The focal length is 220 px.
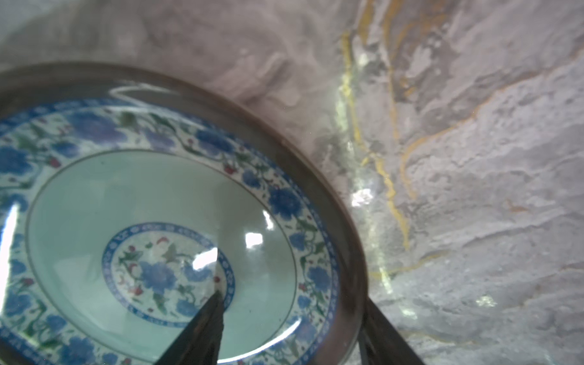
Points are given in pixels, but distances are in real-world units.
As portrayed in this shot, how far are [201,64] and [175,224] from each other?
55 mm

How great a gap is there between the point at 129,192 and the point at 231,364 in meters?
0.09

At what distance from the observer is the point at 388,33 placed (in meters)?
0.06

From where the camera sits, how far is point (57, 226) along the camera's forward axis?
3.27 inches

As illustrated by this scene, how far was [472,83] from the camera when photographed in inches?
2.76

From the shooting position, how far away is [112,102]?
65mm

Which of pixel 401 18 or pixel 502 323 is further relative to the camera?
pixel 502 323

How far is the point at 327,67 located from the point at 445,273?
0.10 meters

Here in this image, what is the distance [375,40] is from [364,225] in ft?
0.19

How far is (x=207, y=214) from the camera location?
0.269 ft

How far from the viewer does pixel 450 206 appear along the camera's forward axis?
0.280ft

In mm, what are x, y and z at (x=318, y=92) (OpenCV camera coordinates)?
(8, -26, 69)

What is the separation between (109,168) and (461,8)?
12.1cm

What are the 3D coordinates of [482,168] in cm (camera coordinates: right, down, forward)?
(6.9, -0.5, 8.0)

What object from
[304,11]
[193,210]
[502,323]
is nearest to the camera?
[304,11]

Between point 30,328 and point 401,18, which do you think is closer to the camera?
point 401,18

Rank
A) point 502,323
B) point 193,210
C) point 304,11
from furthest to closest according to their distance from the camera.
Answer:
point 502,323, point 193,210, point 304,11

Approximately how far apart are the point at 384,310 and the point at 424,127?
81 mm

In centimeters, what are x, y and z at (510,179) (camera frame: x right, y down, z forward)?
(8.1, -0.1, 8.3)

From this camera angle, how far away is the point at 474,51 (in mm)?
67

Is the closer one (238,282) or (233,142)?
(233,142)

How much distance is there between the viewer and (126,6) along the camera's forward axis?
0.195 feet

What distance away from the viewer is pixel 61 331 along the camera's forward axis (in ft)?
0.33
